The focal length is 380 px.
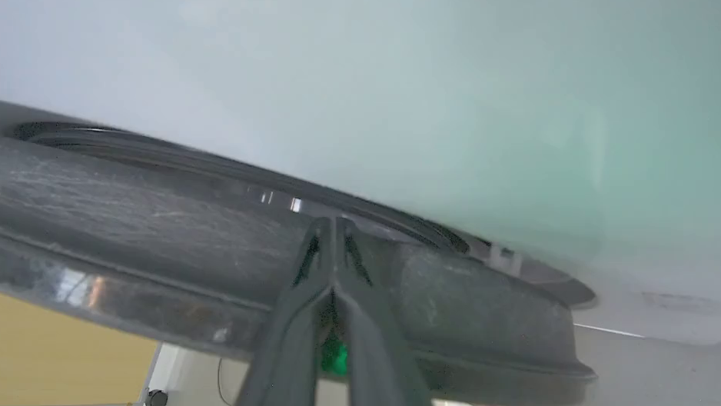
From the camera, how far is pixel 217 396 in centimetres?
97.2

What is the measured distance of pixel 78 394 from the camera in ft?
2.875

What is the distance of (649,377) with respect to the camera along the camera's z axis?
20.01 inches

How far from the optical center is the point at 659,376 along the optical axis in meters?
0.504
